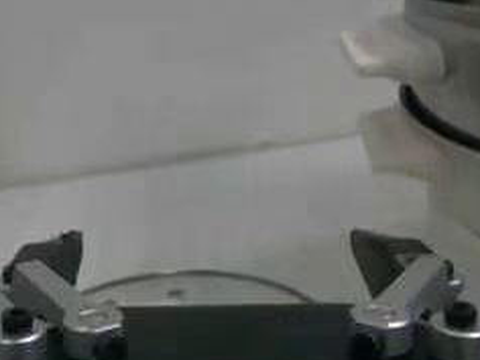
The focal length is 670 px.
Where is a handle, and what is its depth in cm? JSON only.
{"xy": [391, 51], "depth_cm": 35.1}
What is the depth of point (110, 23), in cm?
72.8
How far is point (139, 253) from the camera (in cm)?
58.9
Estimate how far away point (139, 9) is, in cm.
72.2
